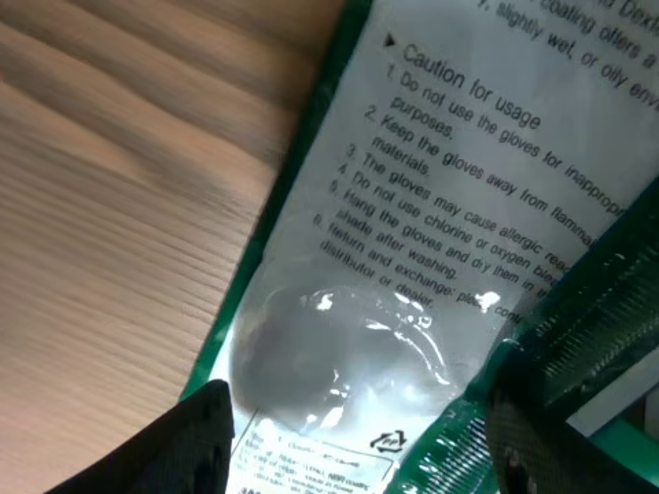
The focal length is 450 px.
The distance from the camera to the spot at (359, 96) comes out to 82 millimetres.
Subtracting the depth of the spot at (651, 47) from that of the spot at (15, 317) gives 52 millimetres.
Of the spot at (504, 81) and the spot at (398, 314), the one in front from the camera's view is the spot at (504, 81).
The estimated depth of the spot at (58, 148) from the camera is 100 millimetres.
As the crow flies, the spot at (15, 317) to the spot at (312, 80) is 102 millimetres.
